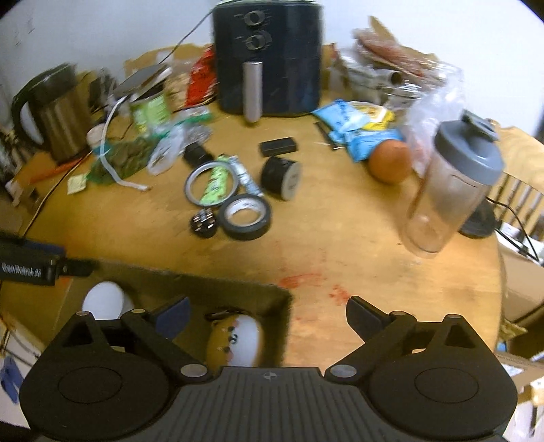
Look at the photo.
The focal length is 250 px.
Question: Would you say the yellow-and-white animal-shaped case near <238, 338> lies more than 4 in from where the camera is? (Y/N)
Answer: Y

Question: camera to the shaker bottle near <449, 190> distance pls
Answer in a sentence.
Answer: The distance from the camera to the shaker bottle near <449, 190> is 22.4 cm.

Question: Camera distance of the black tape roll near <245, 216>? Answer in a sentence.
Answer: The black tape roll near <245, 216> sits 36.4 cm from the camera.

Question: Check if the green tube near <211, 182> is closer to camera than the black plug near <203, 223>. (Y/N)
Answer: N

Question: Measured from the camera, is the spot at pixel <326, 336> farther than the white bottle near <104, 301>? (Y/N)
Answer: Y

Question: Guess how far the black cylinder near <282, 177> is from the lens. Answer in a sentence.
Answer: The distance between the lens and the black cylinder near <282, 177> is 33.8 cm.

